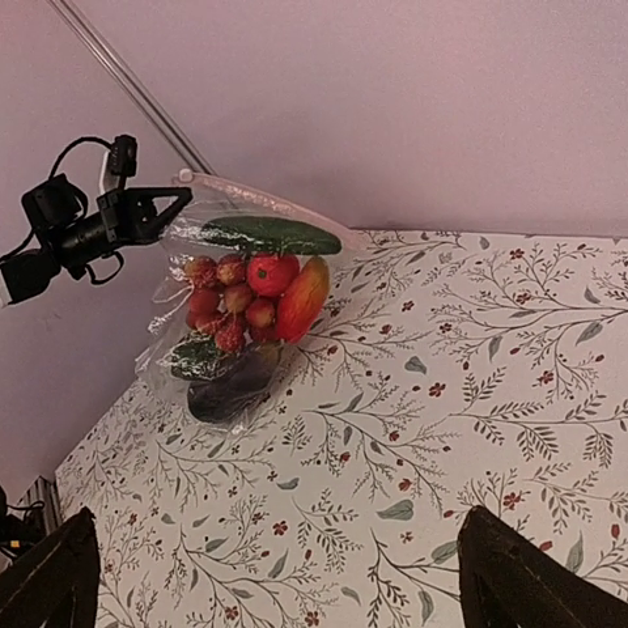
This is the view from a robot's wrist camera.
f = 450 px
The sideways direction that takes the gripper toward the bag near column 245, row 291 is left.
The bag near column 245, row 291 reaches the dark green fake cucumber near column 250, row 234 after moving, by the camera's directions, 0.01 metres right, 0.06 metres up and 0.03 metres back.
